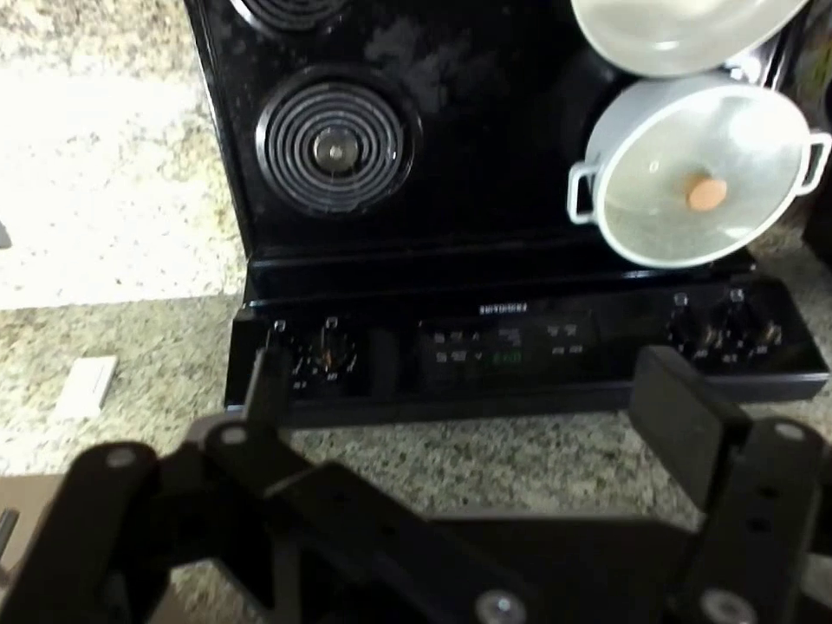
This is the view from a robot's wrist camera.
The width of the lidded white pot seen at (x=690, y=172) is 24.1 centimeters.
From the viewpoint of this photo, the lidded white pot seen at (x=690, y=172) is 79.4 centimeters away.
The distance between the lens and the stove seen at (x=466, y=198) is 93.9 centimeters.
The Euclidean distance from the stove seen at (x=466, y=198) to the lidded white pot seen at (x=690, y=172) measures 29.1 centimeters.
